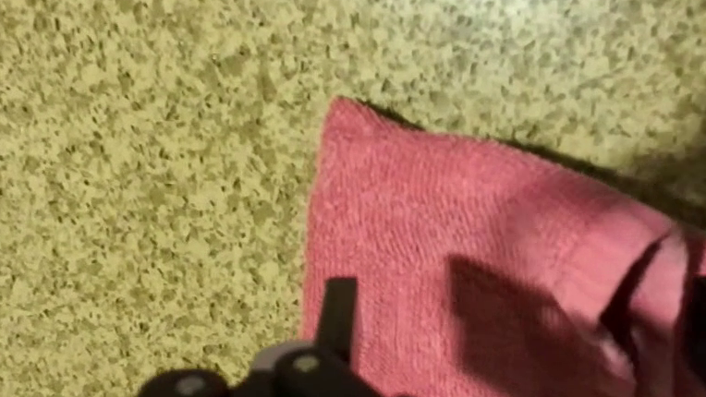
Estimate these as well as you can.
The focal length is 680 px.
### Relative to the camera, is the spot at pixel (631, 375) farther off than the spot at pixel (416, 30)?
no

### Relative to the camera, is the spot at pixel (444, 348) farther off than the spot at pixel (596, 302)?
yes

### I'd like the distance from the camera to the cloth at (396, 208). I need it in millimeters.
201

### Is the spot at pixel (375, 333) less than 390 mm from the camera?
yes

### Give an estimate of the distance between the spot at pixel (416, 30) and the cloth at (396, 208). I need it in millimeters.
60

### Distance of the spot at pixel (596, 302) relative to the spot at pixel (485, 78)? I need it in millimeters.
86

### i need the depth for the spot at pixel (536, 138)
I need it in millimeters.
211

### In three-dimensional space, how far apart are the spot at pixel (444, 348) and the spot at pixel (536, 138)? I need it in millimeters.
73

